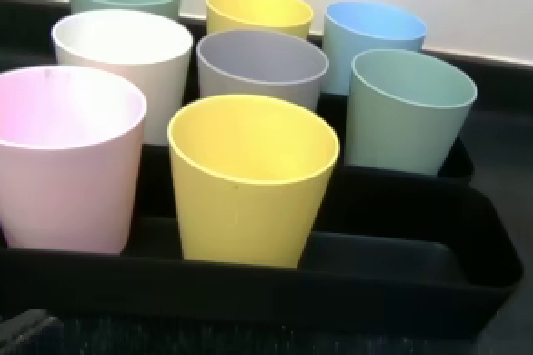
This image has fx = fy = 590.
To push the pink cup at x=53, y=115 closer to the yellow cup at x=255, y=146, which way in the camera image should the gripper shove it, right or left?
Right
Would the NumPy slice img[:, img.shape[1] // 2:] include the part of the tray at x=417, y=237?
Yes
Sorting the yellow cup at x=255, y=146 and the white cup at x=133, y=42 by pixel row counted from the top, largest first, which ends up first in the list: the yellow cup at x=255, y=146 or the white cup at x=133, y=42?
The yellow cup
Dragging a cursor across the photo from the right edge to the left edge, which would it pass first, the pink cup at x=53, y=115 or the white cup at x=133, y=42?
The white cup
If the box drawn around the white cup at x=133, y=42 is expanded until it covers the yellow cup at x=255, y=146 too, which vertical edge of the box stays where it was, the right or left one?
Left
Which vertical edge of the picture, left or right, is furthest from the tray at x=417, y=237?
Left
